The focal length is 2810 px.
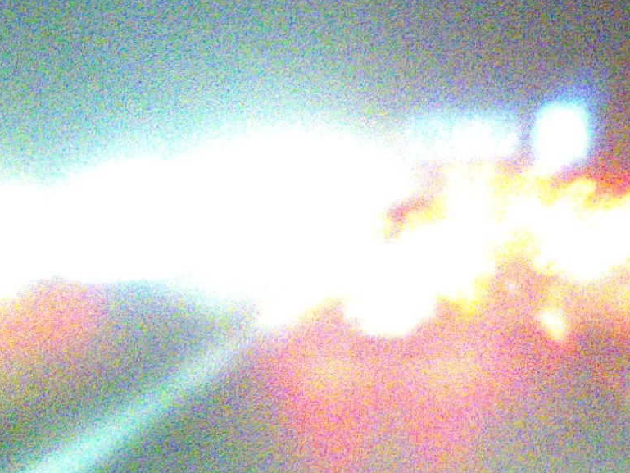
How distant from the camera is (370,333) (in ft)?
94.1

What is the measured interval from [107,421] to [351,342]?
31.2 feet

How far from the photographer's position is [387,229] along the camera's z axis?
2878cm

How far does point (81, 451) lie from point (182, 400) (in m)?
4.76

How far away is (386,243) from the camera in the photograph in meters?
28.7

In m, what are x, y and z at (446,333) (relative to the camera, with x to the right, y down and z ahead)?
(1.34, 0.98, 28.63)

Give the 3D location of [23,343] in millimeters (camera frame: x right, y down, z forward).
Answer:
(-2214, 802, 21441)

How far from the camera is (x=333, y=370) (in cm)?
2883

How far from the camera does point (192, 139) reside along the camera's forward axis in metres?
51.8

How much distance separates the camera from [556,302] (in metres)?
28.7

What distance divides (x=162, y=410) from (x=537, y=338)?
860 centimetres

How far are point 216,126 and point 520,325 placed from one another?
77.1 feet

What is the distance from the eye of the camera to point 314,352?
28.7 m

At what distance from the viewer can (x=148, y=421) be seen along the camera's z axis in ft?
64.8

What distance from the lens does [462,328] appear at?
2881 centimetres

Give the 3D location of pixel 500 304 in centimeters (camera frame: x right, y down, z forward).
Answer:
(191, 69, 2883)
